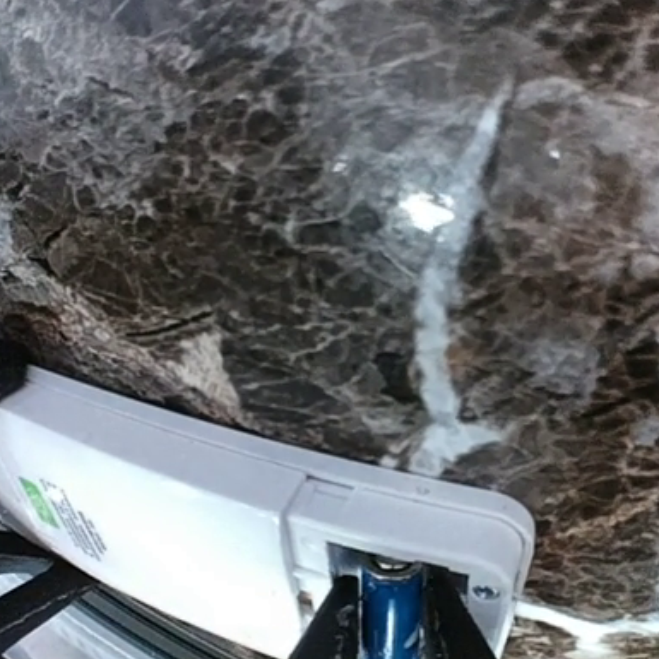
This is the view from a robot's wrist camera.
- As viewed from the wrist camera, by how much is the small blue cylindrical battery above or below the gripper's line?
- up by 1.2 cm
